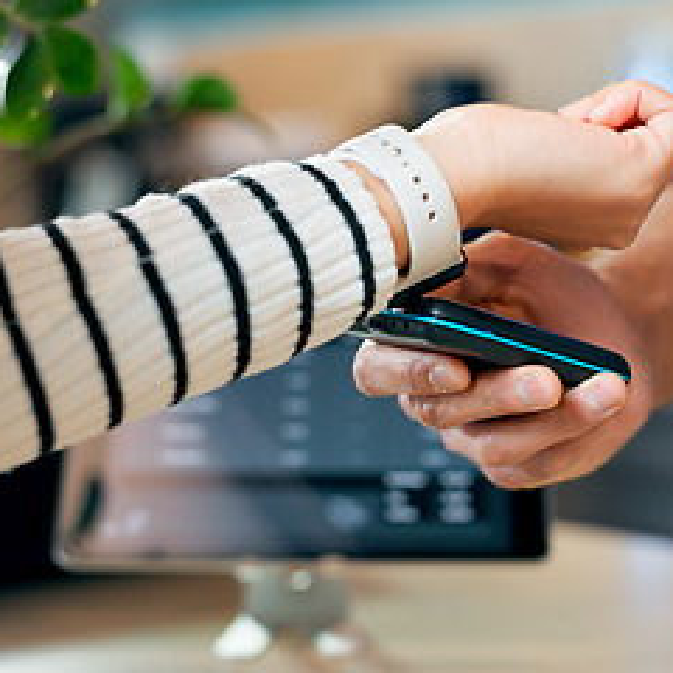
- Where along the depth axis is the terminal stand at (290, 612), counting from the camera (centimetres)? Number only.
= 119.7
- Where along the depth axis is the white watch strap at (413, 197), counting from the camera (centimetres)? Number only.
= 84.5
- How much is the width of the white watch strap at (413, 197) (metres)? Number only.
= 0.021
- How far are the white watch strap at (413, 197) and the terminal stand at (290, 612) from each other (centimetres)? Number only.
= 42.1
